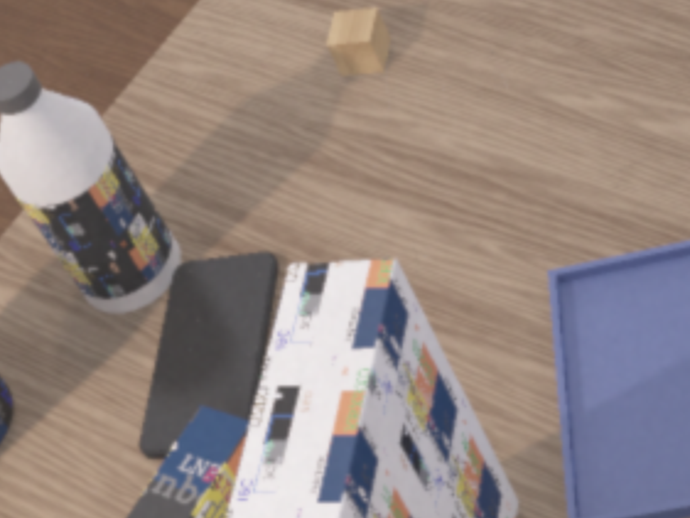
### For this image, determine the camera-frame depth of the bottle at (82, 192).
4.3 ft.

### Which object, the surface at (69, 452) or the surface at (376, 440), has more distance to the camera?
The surface at (69, 452).

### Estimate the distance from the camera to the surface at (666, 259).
4.2 ft.

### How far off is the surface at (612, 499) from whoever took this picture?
3.9 ft.

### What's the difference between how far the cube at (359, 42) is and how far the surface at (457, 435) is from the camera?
1.0 ft.

